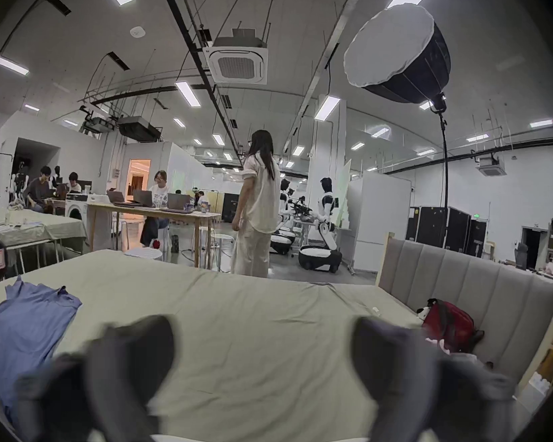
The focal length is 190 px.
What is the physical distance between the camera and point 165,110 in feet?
20.11

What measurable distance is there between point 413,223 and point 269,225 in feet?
13.43

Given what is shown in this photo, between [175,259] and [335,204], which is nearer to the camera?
[175,259]

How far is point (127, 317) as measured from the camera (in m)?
0.46

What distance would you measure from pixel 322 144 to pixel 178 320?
6.43 metres

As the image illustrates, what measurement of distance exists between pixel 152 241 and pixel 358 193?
3.47m

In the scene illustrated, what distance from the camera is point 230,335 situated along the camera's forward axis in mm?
529

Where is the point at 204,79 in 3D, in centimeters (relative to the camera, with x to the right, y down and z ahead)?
(-151.8, -311.3, 324.7)

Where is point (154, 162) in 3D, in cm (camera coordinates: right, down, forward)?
(-448.9, -222.8, 596.6)

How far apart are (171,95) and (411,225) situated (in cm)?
856.6

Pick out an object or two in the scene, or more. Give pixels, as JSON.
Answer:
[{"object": "red plush toy", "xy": [449, 323]}, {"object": "grey headboard", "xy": [465, 285]}]

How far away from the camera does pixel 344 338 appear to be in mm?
570

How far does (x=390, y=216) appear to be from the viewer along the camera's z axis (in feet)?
9.85

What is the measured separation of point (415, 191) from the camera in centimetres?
650.6

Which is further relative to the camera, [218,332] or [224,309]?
[224,309]

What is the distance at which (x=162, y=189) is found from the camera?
2.57 metres

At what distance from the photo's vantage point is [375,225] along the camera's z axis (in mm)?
3041
